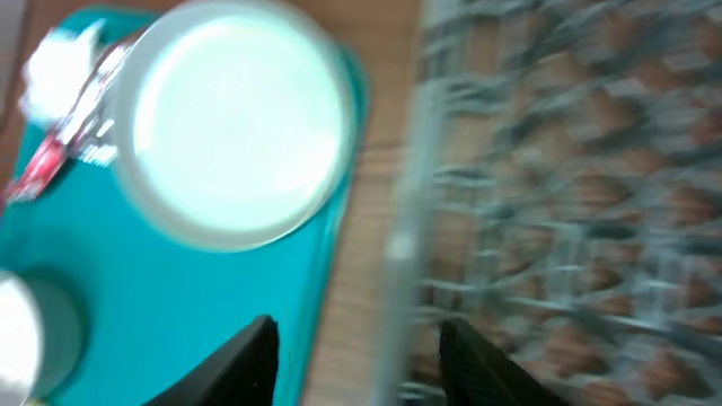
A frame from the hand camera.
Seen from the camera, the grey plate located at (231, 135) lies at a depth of 12 inches.
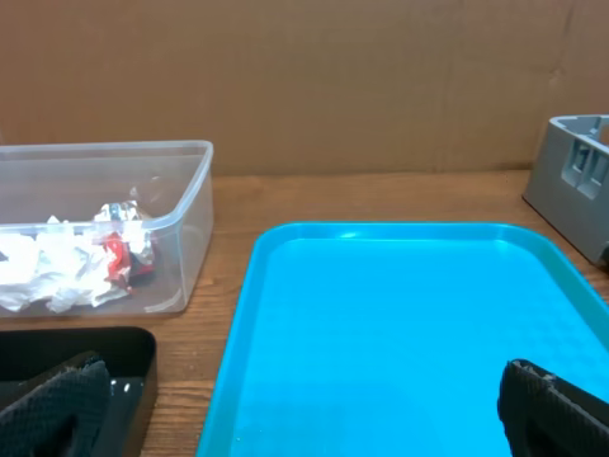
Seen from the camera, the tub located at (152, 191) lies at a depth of 19 inches.
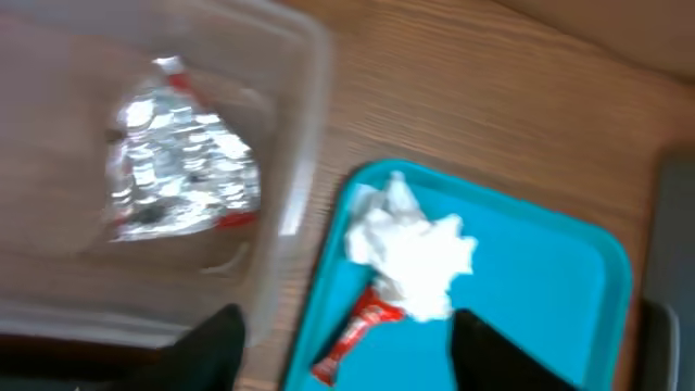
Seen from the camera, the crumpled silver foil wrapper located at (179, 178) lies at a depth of 10 inches.
